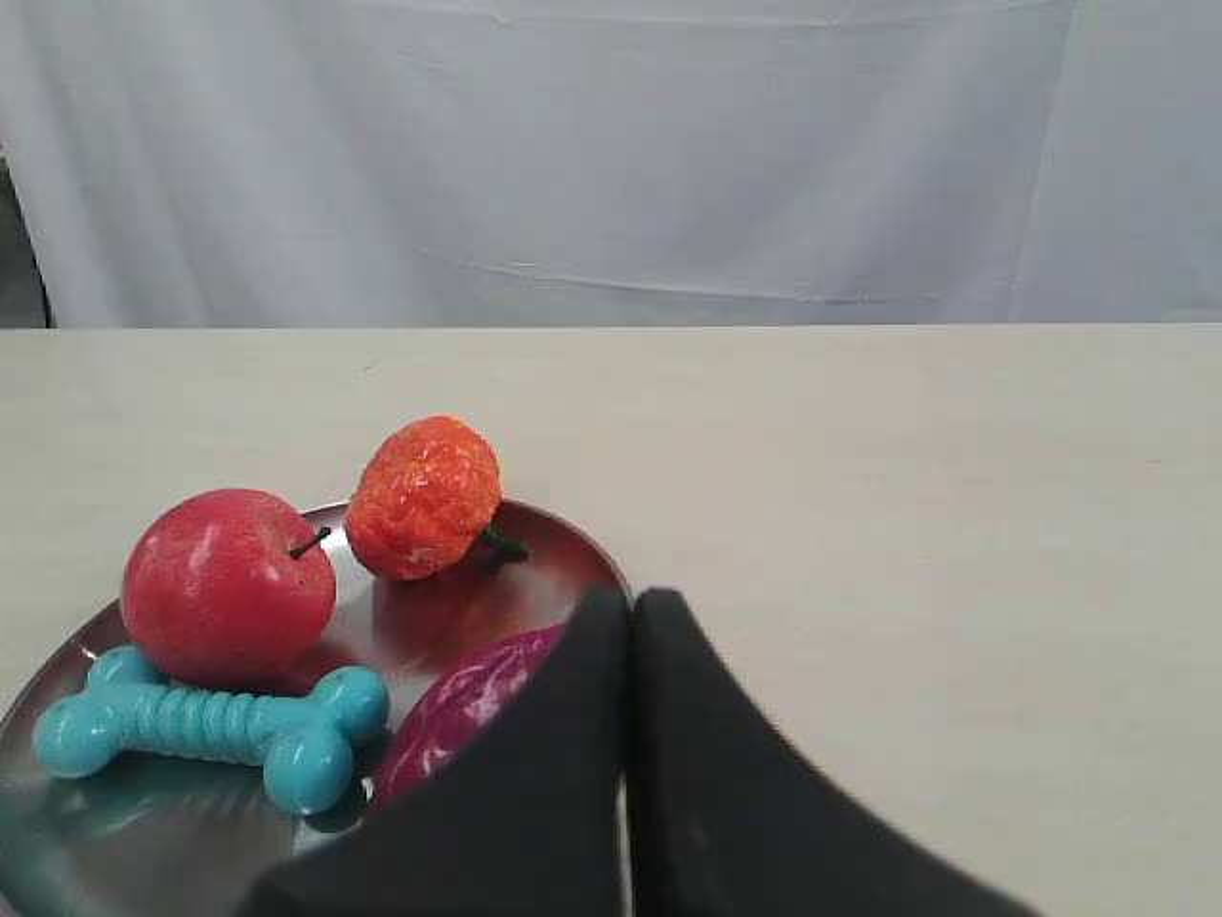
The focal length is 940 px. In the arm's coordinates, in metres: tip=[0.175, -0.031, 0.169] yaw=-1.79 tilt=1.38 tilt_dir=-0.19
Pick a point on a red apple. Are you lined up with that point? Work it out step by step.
Red apple: at (226, 583)
Going straight down, the gripper lands: below the picture
Error right in the picture ≈ -0.174 m
Error up in the picture ≈ 0.203 m
Picture right, in the arm's axes = (cos(yaw), sin(yaw)) = (cos(-1.79), sin(-1.79)) = (-0.217, -0.976)
Picture up, in the arm's axes = (-sin(yaw), cos(yaw)) = (0.976, -0.217)
Move = error right × picture right + error up × picture up = -0.174 × (-0.217, -0.976) + 0.203 × (0.976, -0.217) = (0.236, 0.126) m
Goal = tip + move = (0.175, -0.031) + (0.236, 0.126) = (0.411, 0.095) m
Distance to move = √(0.236² + 0.126²) = 0.268 m
Lined up (within 0.02 m)? 0.268 ≥ 0.02, so no
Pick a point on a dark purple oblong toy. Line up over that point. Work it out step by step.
Dark purple oblong toy: at (468, 698)
Going straight down, the gripper lands: below the picture
Error right in the picture ≈ -0.076 m
Error up in the picture ≈ 0.154 m
Picture right, in the arm's axes = (cos(yaw), sin(yaw)) = (cos(-1.79), sin(-1.79)) = (-0.217, -0.976)
Picture up, in the arm's axes = (-sin(yaw), cos(yaw)) = (0.976, -0.217)
Move = error right × picture right + error up × picture up = -0.076 × (-0.217, -0.976) + 0.154 × (0.976, -0.217) = (0.167, 0.041) m
Goal = tip + move = (0.175, -0.031) + (0.167, 0.041) = (0.342, 0.010) m
Distance to move = √(0.167² + 0.041²) = 0.172 m
Lined up before the move (within 0.02 m)? 0.172 ≥ 0.02, so no
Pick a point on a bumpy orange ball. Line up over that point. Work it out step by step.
Bumpy orange ball: at (424, 497)
Going straight down, the gripper lands: below the picture
Error right in the picture ≈ -0.106 m
Error up in the picture ≈ 0.259 m
Picture right, in the arm's axes = (cos(yaw), sin(yaw)) = (cos(-1.79), sin(-1.79)) = (-0.217, -0.976)
Picture up, in the arm's axes = (-sin(yaw), cos(yaw)) = (0.976, -0.217)
Move = error right × picture right + error up × picture up = -0.106 × (-0.217, -0.976) + 0.259 × (0.976, -0.217) = (0.276, 0.047) m
Goal = tip + move = (0.175, -0.031) + (0.276, 0.047) = (0.451, 0.016) m
Distance to move = √(0.276² + 0.047²) = 0.280 m
Lined up before the move (within 0.02 m)? 0.280 ≥ 0.02, so no
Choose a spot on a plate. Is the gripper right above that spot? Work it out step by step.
Plate: at (430, 616)
Going straight down, the gripper lands: below the picture
Error right in the picture ≈ -0.113 m
Error up in the picture ≈ 0.240 m
Picture right, in the arm's axes = (cos(yaw), sin(yaw)) = (cos(-1.79), sin(-1.79)) = (-0.217, -0.976)
Picture up, in the arm's axes = (-sin(yaw), cos(yaw)) = (0.976, -0.217)
Move = error right × picture right + error up × picture up = -0.113 × (-0.217, -0.976) + 0.240 × (0.976, -0.217) = (0.259, 0.058) m
Goal = tip + move = (0.175, -0.031) + (0.259, 0.058) = (0.434, 0.027) m
Distance to move = √(0.259² + 0.058²) = 0.265 m
Lined up (within 0.02 m)? 0.265 ≥ 0.02, so no
